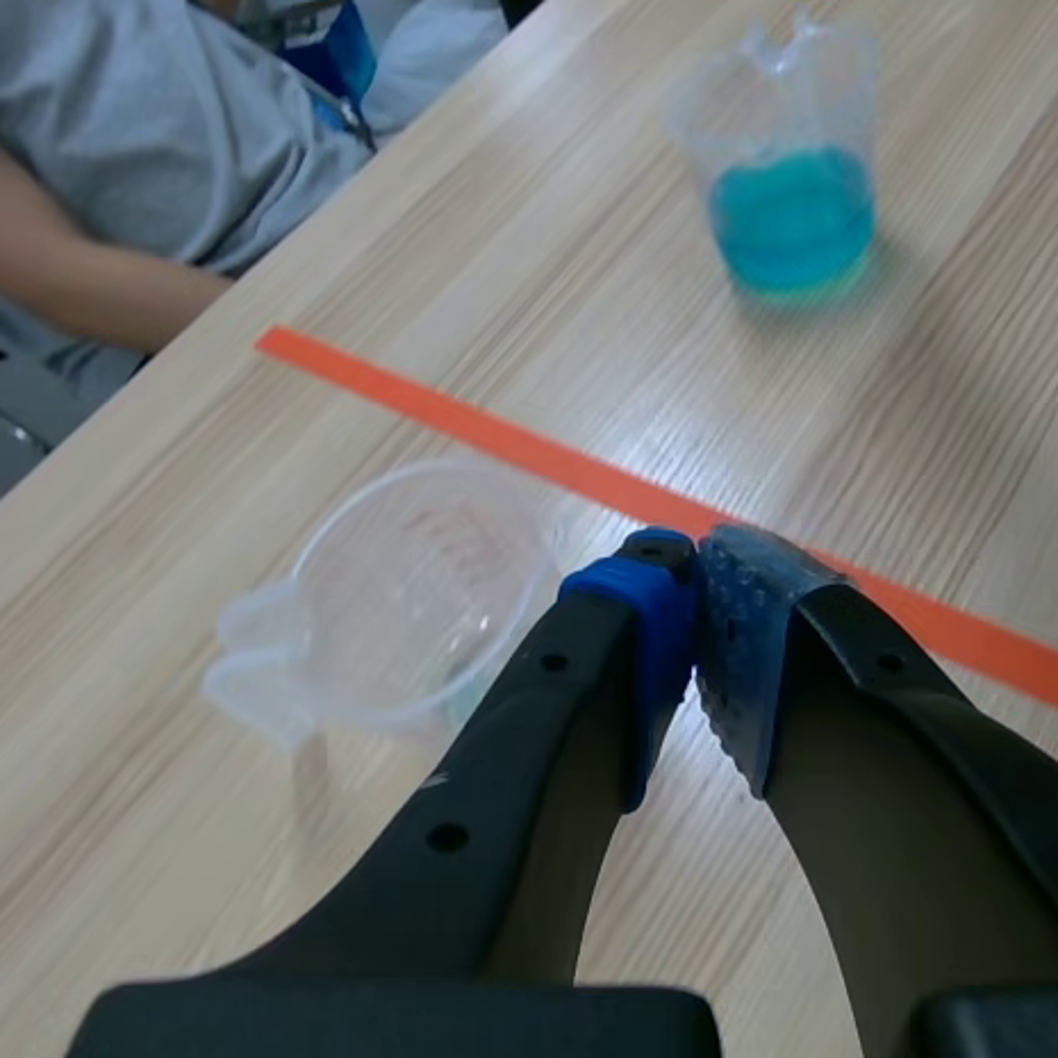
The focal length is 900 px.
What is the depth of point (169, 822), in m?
0.351
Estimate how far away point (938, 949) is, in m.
0.075
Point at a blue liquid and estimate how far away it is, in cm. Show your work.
Position in the image: (792, 221)
Edges: (718, 241), (873, 204)
Size in the image = √((873 − 718)² + (241 − 204)²) = 159 px
Actual size ≈ 7.2 cm
Depth = focal length × actual size / size in the image = 900 × 7.2 / 159 = 40.8 cm
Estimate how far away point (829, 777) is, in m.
0.093
